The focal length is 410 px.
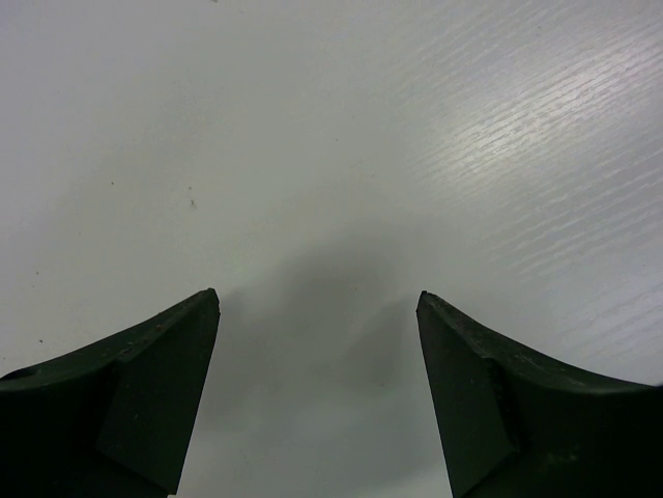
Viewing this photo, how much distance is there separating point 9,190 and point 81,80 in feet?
0.237

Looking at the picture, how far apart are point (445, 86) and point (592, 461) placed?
14.8 centimetres

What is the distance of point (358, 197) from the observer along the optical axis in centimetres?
17.8

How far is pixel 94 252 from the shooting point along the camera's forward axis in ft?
0.682

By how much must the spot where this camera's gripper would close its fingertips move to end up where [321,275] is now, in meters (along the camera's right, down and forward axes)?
(0.001, -0.007, 0.035)

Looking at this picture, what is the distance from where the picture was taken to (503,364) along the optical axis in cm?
8.1

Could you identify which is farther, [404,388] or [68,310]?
[68,310]

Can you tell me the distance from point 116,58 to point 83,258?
102 millimetres

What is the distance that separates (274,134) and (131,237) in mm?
90

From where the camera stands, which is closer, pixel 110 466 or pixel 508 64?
pixel 110 466

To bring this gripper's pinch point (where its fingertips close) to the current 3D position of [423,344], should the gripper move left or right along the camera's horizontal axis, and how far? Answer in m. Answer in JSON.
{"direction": "right", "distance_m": 0.038}

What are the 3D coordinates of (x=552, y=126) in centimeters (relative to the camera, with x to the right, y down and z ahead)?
(8.6, -4.9, 16.0)

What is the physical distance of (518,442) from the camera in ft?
0.227

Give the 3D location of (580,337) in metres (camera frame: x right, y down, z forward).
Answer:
(0.100, 0.036, 0.164)

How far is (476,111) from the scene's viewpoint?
166 millimetres

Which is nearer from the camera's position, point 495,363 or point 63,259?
point 495,363

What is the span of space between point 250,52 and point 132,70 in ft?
0.201

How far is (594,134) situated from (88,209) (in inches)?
9.22

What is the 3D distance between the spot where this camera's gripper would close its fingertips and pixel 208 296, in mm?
38

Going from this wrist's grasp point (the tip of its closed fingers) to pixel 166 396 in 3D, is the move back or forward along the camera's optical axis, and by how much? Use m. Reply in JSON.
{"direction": "back", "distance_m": 0.043}

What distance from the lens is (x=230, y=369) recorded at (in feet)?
0.648

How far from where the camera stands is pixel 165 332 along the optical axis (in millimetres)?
105

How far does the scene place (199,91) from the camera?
0.621 feet

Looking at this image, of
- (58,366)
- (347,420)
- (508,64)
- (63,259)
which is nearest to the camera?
(58,366)

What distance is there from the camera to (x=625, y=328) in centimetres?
16.0

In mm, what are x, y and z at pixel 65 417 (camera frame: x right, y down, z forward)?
(-45, 28, 67)

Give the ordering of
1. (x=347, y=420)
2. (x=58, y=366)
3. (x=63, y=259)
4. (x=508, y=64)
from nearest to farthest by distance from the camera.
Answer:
(x=58, y=366) < (x=508, y=64) < (x=347, y=420) < (x=63, y=259)
